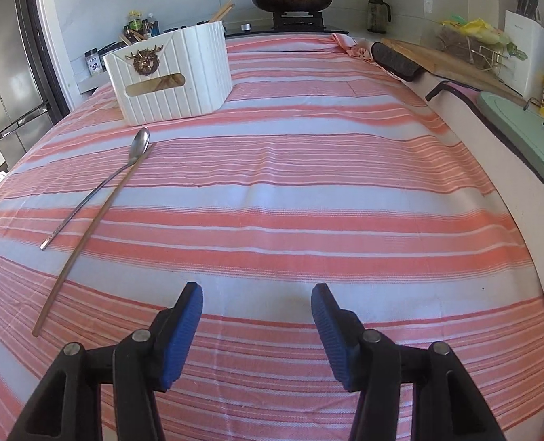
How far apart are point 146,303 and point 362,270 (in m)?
0.131

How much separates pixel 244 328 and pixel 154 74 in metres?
0.312

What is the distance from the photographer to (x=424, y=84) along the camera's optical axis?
275 millimetres

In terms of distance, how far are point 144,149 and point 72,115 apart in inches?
20.36

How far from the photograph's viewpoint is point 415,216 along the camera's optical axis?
0.163 m

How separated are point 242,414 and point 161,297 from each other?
3.26 inches

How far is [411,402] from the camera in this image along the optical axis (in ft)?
0.268

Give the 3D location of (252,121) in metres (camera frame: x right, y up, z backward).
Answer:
(-0.021, 0.116, -0.275)

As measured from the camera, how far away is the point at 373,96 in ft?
0.987

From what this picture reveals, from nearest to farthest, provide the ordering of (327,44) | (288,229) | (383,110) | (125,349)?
(125,349), (288,229), (383,110), (327,44)

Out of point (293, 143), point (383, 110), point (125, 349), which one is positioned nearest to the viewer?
point (125, 349)

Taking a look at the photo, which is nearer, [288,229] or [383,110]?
[288,229]

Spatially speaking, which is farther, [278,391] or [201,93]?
[201,93]

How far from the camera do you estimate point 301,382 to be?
0.325ft

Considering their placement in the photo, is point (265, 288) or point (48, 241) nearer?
point (265, 288)

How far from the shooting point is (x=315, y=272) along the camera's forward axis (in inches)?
5.56

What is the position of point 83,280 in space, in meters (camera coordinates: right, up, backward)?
(-0.138, -0.045, -0.140)

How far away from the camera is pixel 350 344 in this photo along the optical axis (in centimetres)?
7.3

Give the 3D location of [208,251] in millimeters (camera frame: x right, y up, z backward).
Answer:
(-41, -20, -156)

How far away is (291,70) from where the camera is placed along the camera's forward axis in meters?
0.422

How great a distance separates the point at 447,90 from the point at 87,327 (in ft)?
1.367

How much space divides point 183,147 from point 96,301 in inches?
7.11

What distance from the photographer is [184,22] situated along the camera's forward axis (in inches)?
36.48
